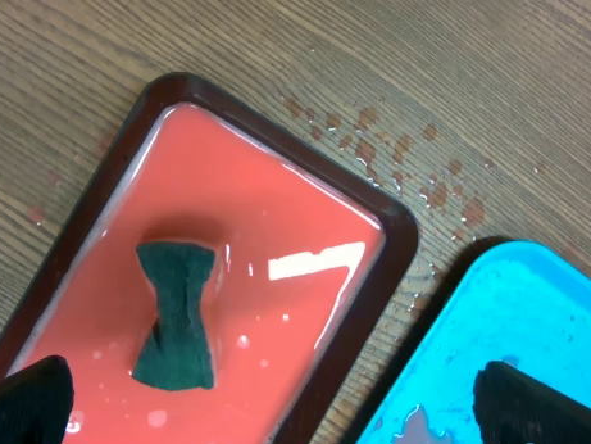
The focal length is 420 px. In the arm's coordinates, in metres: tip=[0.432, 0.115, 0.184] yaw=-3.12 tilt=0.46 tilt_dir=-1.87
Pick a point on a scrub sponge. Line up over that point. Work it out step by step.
Scrub sponge: pixel (174, 367)
Going straight down, the gripper lands at: (229, 277)
Error right in the image ≈ -0.033 m
Error up in the image ≈ -0.050 m
Image right, in the arm's axes = (cos(yaw), sin(yaw)) = (cos(-3.12), sin(-3.12)) = (-1.000, -0.022)
Image up, in the arm's axes = (-sin(yaw), cos(yaw)) = (0.022, -1.000)
Move = error right × image right + error up × image up = -0.033 × (-1.000, -0.022) + (-0.050) × (0.022, -1.000) = (0.032, 0.051) m
Target = tip + move = (0.432, 0.115) + (0.032, 0.051) = (0.464, 0.166) m
Length of the move = √(0.032² + 0.051²) = 0.060 m
Lined up before moving (within 0.02 m)? 0.060 ≥ 0.02, so no
